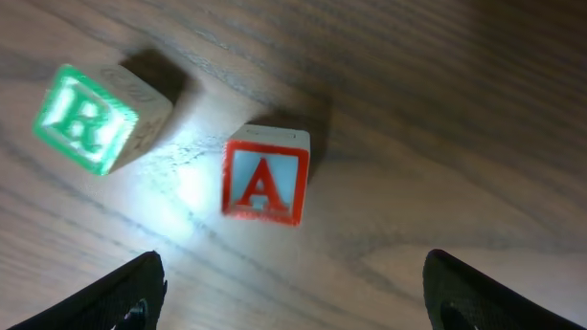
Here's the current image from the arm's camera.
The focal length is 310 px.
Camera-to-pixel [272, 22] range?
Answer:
120mm
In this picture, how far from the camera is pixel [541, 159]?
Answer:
133mm
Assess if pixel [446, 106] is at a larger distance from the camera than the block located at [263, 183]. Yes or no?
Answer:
Yes
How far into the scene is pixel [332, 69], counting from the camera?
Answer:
125mm
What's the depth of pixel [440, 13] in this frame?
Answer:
118mm
